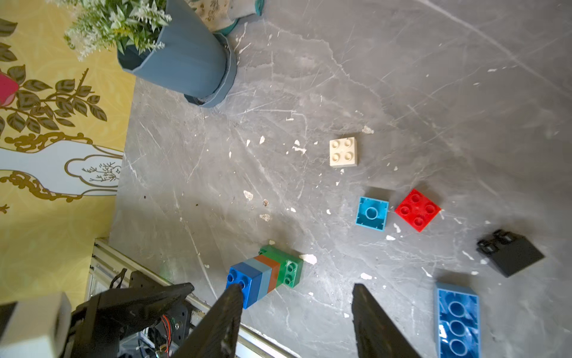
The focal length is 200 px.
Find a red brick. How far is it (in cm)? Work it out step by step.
Pixel: (418, 210)
Edges: (407, 222), (427, 198)
Span in pixels = sqrt((427 - 407)**2 + (222 - 198)**2) = 31 px
Physical span ~ 3.2 cm
Distance = focal length * physical span / span in pixels = 200 * 3.2 / 31 = 20.6 cm
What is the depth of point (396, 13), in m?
0.26
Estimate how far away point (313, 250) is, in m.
0.28
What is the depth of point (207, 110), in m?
0.40
